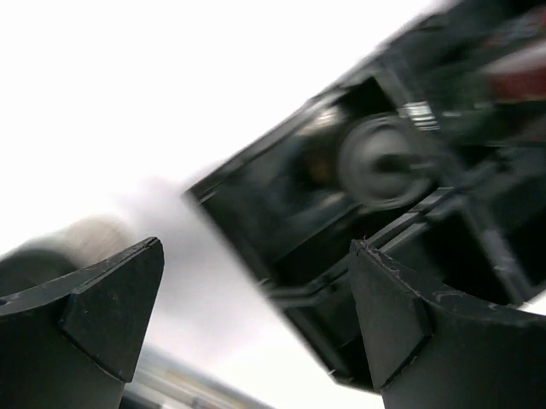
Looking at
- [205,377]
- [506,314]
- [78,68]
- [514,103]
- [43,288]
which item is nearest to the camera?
[506,314]

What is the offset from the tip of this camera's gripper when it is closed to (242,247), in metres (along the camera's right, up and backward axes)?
(-0.015, -0.017, -0.139)

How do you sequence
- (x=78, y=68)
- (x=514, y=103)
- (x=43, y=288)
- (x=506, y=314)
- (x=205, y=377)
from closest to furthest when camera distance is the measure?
(x=506, y=314)
(x=43, y=288)
(x=514, y=103)
(x=78, y=68)
(x=205, y=377)

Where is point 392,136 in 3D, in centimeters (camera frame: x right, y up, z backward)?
(7.9, 4.4, -20.8)

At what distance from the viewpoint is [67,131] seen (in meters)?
0.29

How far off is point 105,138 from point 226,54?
5.15 inches

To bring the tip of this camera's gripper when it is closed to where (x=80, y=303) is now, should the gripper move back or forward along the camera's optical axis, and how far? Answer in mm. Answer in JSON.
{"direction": "back", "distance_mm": 64}

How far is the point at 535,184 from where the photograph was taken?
1.114 ft

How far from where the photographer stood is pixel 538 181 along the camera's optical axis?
13.36 inches

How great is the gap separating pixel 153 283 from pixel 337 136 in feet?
0.48

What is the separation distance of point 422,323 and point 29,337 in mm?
85

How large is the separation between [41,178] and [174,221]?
12.4cm

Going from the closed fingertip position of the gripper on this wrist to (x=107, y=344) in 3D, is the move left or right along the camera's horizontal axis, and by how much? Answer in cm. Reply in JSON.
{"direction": "left", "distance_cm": 4.2}

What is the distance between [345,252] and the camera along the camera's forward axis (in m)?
0.27

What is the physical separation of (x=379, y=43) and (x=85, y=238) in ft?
1.07

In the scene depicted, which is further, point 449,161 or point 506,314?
point 449,161

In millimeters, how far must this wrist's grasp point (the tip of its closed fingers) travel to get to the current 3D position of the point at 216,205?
137

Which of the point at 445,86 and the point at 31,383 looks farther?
the point at 445,86

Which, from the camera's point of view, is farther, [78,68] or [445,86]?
[78,68]

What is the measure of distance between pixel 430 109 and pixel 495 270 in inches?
5.62

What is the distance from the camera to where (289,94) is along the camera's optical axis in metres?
0.30

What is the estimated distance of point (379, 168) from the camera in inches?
8.30

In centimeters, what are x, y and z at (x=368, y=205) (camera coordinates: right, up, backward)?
(6.6, 0.1, -21.6)

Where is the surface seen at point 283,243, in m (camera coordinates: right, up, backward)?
(0.017, -0.035, -0.329)

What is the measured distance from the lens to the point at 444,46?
0.28m

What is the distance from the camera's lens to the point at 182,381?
13.90 inches

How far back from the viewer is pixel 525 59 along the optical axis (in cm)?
21.2
